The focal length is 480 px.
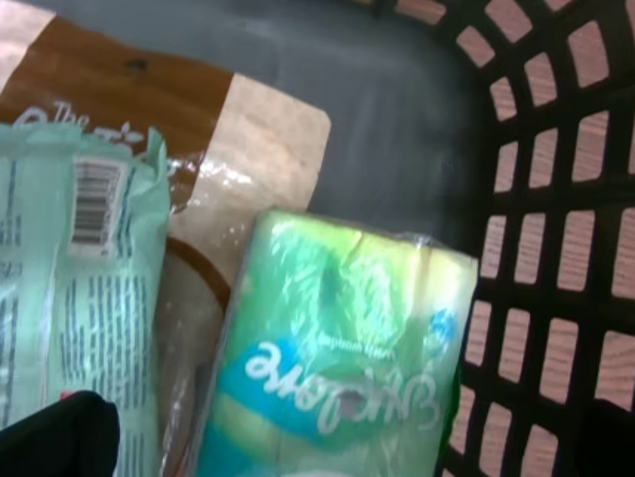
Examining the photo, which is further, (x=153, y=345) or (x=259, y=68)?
(x=259, y=68)

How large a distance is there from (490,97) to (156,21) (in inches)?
5.67

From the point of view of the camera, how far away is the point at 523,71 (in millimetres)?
183

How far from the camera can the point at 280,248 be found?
9.9 centimetres

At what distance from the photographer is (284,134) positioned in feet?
0.641

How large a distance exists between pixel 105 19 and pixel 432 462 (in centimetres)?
19.9

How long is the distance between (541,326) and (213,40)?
172mm

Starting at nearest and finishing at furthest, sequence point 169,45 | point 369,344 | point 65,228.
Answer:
point 369,344 → point 65,228 → point 169,45

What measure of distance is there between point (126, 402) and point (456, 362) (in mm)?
100

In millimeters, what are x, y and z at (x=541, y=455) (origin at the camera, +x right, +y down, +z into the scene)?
(73, 71, 151)

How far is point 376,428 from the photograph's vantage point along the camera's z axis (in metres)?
0.099

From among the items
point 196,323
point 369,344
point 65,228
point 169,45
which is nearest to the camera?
point 369,344

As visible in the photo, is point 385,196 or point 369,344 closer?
point 369,344

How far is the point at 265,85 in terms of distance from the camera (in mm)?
210

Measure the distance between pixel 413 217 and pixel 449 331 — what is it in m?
0.120

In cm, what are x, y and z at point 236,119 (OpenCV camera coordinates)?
(-3.1, -4.6, 18.9)

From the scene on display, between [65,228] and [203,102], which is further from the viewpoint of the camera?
[203,102]

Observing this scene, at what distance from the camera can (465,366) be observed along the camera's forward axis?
0.658ft

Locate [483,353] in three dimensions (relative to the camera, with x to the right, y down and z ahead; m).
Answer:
(0.067, 0.047, 0.191)

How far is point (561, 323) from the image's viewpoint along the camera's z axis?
15.4 cm

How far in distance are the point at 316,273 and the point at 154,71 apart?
129 mm

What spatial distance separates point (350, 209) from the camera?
21.3 cm

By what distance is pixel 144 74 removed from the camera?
0.611 feet
